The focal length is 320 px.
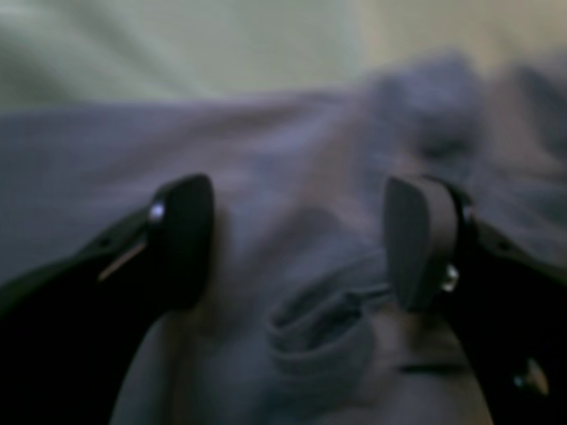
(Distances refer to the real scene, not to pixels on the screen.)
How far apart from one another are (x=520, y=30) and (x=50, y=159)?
0.844 ft

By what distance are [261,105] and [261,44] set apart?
4.2 cm

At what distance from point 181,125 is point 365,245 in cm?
9.3

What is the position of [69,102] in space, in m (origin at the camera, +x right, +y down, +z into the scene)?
(-0.096, -0.049, 0.149)

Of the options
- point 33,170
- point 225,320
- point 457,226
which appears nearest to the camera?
point 457,226

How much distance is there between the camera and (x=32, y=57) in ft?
0.493

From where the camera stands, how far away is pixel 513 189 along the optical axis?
12.3cm

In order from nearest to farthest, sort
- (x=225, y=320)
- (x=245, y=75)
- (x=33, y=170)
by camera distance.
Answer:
(x=225, y=320), (x=33, y=170), (x=245, y=75)

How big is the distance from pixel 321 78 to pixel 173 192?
113 mm

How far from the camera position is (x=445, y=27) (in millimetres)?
179

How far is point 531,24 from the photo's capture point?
186 millimetres

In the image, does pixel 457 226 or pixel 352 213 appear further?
pixel 352 213

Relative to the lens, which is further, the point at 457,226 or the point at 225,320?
the point at 225,320

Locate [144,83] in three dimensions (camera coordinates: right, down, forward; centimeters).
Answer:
(-6.5, -6.1, 15.5)

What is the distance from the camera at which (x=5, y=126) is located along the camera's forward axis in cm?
13.6

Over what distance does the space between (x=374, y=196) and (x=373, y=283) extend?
32mm

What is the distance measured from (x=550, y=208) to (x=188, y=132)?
153 mm

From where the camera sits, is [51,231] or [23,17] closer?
[51,231]

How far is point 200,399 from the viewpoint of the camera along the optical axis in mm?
105

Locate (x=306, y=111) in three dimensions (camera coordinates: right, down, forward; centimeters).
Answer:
(1.0, -4.4, 13.9)

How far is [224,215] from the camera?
0.117m

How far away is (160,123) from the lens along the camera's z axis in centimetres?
14.0

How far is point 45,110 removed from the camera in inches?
5.48
